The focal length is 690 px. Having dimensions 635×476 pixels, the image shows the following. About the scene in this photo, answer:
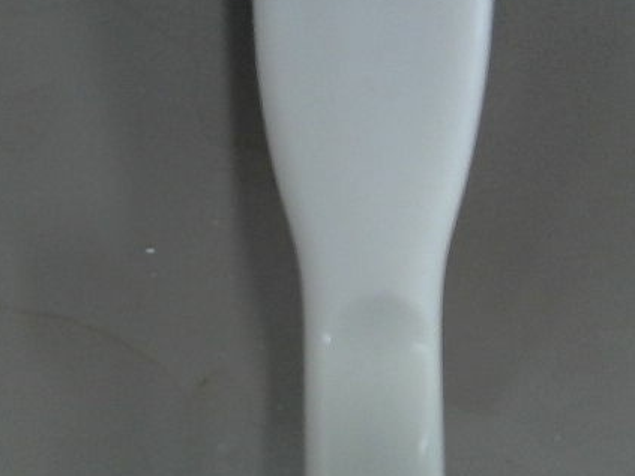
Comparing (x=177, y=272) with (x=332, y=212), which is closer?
(x=332, y=212)

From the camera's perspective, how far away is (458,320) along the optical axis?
181mm

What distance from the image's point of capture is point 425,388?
0.440 ft

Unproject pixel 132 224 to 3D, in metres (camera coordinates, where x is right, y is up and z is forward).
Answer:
(-0.046, 0.003, 0.171)

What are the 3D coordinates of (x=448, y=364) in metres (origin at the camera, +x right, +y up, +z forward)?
(0.035, -0.033, 0.184)

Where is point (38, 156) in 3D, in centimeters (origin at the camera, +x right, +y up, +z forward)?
(-6.7, 1.9, 16.6)

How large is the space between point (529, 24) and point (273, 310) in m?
0.092

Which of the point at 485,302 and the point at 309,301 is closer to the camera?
the point at 309,301

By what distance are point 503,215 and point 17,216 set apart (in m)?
0.121

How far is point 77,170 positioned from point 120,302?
0.035 meters

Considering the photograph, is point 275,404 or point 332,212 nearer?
point 332,212

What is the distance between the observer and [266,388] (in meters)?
0.182

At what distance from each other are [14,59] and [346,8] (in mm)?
84

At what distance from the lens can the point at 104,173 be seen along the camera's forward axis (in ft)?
0.551

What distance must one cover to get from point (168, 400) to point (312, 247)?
0.076 m

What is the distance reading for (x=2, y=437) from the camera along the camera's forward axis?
182 millimetres

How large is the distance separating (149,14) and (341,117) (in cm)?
6.2

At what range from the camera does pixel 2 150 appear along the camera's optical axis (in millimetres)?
166

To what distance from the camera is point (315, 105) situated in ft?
0.418

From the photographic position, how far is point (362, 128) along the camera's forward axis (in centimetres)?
12.7

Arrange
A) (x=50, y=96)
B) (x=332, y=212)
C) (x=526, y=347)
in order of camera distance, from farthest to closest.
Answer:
(x=526, y=347), (x=50, y=96), (x=332, y=212)

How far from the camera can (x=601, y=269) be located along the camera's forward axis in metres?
0.180

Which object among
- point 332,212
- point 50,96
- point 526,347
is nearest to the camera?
point 332,212
